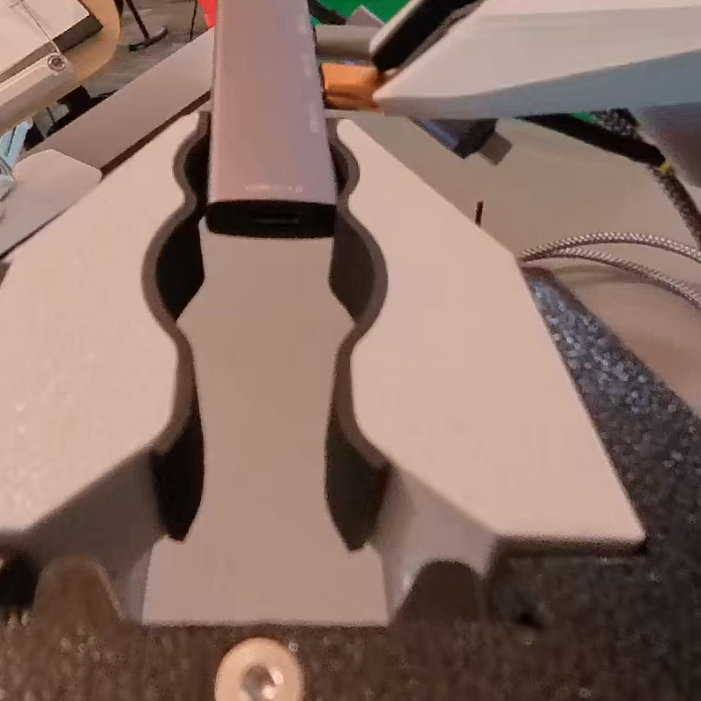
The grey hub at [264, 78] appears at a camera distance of 127 millimetres.
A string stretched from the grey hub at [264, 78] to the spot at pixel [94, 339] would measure 69 millimetres.
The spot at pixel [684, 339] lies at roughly 255 millimetres from the camera.
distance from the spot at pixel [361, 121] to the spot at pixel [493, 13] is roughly 347 millimetres
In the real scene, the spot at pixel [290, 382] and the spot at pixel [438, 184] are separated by 138 millimetres, point to point.
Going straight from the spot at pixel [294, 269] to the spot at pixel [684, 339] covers 174 millimetres.
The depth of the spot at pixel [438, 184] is 366 millimetres.
